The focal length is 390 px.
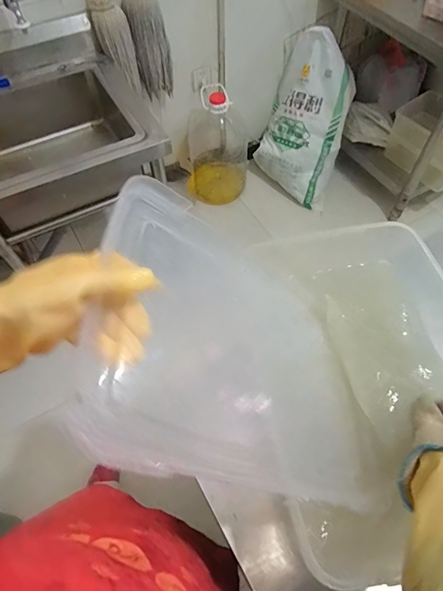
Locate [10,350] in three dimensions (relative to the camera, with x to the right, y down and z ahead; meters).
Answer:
(-0.165, 0.043, 0.302)

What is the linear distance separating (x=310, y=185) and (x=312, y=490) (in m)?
1.488

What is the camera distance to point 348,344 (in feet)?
1.826

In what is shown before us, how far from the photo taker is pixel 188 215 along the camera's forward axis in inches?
18.30

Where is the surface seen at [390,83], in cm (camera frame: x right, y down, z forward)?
(78.0, -97.8, 178.8)

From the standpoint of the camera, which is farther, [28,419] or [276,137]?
[276,137]

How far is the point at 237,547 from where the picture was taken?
19.43 inches

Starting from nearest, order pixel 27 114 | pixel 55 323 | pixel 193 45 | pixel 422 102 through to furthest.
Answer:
pixel 55 323 → pixel 27 114 → pixel 193 45 → pixel 422 102

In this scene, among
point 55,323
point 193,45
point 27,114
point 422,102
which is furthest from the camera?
point 422,102

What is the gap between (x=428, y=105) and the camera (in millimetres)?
1614

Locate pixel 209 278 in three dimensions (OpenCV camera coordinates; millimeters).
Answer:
(-16, -22, 503)

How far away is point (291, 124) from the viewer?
1.686 m

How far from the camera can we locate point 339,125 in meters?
1.652

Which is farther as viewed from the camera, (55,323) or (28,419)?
(28,419)

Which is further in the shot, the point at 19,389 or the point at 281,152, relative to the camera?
the point at 281,152

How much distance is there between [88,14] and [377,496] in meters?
1.446

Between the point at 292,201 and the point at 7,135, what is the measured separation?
117.1 cm

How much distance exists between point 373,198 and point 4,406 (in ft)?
5.897

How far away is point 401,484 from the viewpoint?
1.378ft

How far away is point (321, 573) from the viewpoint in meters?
0.366

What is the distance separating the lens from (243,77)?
5.225 ft

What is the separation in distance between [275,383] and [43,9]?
1.294 metres

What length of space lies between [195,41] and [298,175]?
658mm
